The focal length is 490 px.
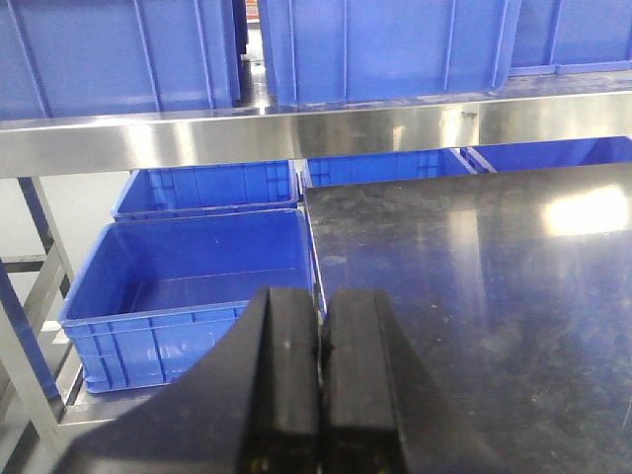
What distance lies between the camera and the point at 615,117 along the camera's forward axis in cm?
59.0

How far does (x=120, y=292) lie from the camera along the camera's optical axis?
100.2cm

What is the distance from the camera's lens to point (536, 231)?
0.507m

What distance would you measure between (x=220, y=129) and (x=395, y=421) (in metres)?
0.492

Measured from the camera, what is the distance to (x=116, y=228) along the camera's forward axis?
101.2cm

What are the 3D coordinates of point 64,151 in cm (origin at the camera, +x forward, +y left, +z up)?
(54.5, 26.6, 7.1)

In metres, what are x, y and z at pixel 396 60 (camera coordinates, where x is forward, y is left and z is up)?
(0.608, -0.113, 0.192)

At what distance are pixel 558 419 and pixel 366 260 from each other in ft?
0.672

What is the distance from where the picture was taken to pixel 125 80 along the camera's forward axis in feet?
1.896

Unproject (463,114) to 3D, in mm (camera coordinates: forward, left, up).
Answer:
(561, -181, 116)

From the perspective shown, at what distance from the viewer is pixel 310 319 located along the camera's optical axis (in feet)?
0.350

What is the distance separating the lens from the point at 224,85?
59.2 cm

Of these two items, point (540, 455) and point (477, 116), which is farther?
point (477, 116)

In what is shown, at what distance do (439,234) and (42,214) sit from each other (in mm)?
1155

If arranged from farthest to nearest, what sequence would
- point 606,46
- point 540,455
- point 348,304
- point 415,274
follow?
point 606,46 → point 415,274 → point 540,455 → point 348,304

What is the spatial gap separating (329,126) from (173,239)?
1.991 feet

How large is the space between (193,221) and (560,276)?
75.2 cm

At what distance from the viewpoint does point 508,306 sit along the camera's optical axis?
1.339 feet

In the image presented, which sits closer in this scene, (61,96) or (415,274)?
(415,274)

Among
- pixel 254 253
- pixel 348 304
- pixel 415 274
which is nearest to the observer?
pixel 348 304

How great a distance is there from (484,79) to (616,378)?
0.403 meters

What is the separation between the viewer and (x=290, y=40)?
0.585 meters

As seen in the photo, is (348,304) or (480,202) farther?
(480,202)
